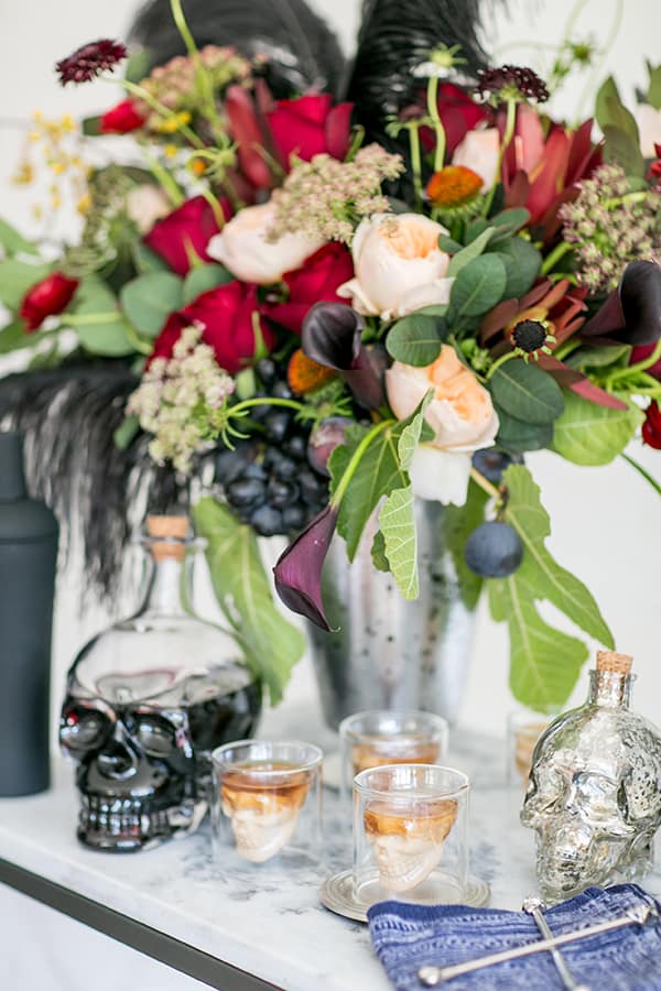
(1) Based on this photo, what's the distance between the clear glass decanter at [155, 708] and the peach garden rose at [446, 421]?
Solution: about 237 millimeters
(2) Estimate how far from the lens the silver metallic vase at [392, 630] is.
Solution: about 1118 millimeters
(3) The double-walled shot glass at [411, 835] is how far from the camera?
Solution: about 904 millimeters
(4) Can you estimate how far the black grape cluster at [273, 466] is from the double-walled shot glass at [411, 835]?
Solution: about 259 millimeters
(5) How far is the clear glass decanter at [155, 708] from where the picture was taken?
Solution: about 1011 millimeters
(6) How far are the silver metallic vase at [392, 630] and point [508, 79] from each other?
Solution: about 348 millimeters
